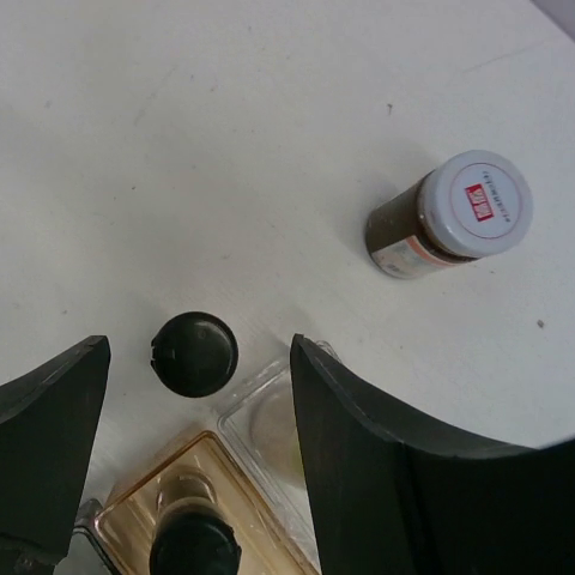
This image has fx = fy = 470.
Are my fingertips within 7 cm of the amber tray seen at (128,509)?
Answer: No
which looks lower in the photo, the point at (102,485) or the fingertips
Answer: The point at (102,485)
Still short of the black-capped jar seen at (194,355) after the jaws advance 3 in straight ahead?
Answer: No
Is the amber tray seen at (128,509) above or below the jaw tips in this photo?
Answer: Below
